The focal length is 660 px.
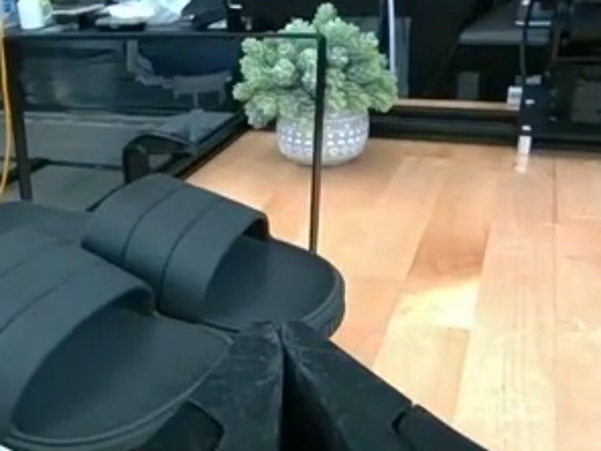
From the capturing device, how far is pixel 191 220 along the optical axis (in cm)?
32.6

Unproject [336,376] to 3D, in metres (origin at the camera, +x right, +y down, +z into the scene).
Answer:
(0.004, 0.019, 0.083)

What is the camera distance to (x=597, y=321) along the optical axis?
0.427 m

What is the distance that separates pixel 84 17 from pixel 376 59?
83.21 inches

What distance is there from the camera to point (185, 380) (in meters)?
0.254

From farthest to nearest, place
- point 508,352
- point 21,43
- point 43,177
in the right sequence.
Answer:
1. point 43,177
2. point 21,43
3. point 508,352

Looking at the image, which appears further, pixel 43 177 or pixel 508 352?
pixel 43 177

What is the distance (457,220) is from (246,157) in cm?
26.3

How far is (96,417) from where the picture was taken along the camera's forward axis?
0.763ft

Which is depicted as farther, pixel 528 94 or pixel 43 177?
pixel 43 177

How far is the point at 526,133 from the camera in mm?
720

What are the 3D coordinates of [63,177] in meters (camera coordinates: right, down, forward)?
(-1.152, -0.233, 3.082)

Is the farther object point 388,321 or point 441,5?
point 441,5

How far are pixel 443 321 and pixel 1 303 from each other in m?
0.274

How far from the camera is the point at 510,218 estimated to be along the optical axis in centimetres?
57.0

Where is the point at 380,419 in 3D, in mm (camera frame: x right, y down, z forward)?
(8, 21, 72)

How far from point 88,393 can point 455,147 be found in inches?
23.07

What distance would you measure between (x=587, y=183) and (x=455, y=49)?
0.497 meters

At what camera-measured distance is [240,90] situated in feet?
2.201

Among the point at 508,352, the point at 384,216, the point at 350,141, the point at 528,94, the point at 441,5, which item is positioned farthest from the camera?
the point at 441,5

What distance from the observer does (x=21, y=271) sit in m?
0.271

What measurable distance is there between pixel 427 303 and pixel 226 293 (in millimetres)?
177

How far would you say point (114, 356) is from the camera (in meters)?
0.264
